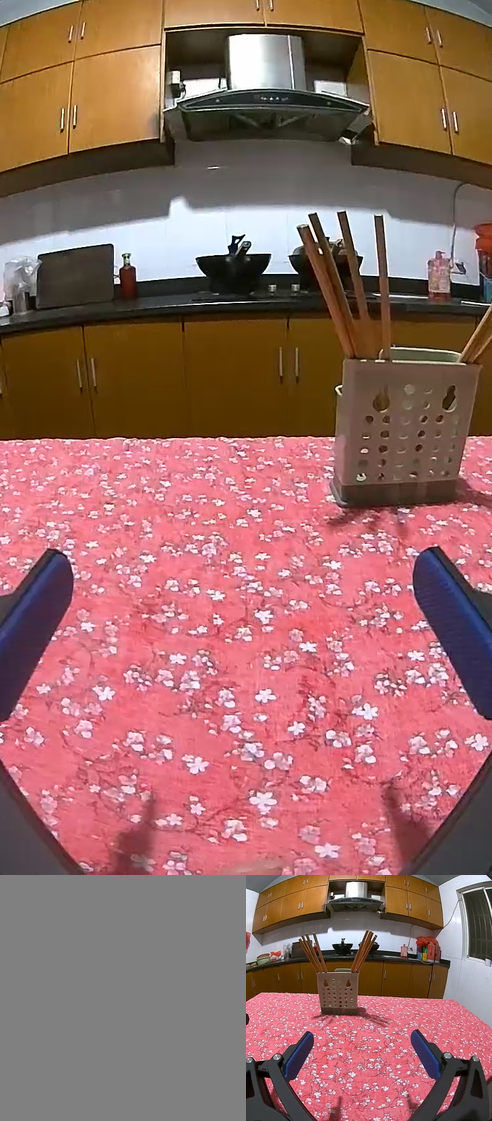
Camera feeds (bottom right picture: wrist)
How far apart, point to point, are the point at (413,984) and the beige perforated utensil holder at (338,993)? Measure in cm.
151 cm
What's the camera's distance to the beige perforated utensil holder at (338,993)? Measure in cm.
36 cm
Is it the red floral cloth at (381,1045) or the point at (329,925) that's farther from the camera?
The point at (329,925)
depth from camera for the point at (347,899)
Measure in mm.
1172 mm
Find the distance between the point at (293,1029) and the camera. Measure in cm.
28 cm
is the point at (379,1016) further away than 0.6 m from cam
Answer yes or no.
No
